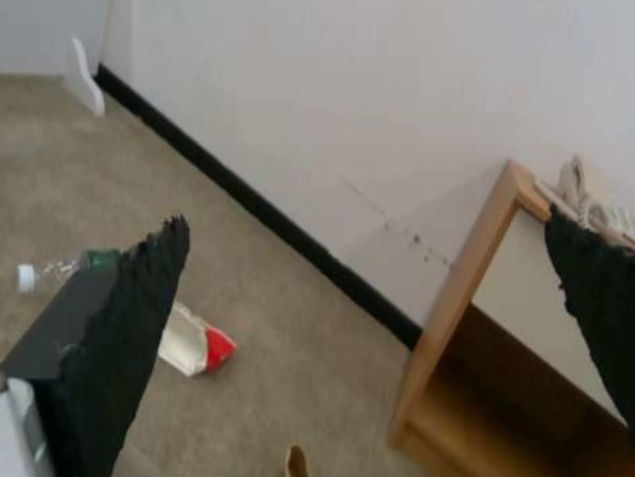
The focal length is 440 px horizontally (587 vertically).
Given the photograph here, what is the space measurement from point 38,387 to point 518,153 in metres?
1.033

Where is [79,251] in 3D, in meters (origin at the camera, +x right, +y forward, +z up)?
(-0.440, 0.830, -0.018)

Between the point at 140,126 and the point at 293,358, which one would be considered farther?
the point at 140,126

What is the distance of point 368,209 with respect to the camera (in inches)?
44.24

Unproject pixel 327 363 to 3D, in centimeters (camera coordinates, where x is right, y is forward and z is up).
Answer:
(2.2, 94.9, -20.3)

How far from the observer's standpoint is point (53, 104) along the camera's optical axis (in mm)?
1137

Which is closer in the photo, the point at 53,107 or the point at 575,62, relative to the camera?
the point at 575,62

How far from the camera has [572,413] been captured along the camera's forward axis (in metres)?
0.980

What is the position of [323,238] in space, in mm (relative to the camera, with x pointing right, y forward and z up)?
(18, 1189, -1)

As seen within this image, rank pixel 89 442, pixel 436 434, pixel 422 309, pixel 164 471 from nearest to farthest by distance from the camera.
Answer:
1. pixel 89 442
2. pixel 164 471
3. pixel 436 434
4. pixel 422 309

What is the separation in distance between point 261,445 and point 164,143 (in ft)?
2.626

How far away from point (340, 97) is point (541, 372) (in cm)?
67.8

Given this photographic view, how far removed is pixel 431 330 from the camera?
965 millimetres

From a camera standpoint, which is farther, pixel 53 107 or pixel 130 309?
pixel 53 107

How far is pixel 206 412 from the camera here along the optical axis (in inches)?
28.34

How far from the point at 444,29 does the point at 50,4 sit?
3.180 ft

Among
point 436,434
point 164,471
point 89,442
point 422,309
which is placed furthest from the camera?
point 422,309

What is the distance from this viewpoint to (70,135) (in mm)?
1079

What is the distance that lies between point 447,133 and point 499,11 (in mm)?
219

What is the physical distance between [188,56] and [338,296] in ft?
2.110

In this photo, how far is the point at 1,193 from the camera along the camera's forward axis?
0.838 metres

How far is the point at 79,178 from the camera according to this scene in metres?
0.980

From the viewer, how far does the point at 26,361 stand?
73 mm
